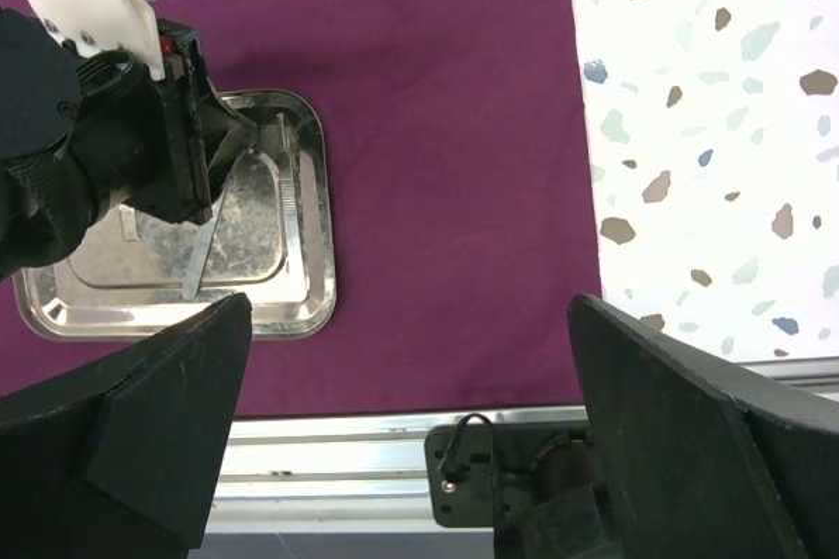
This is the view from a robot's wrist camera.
the cloth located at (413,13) along-axis offset from the jaw tips = 10 inches
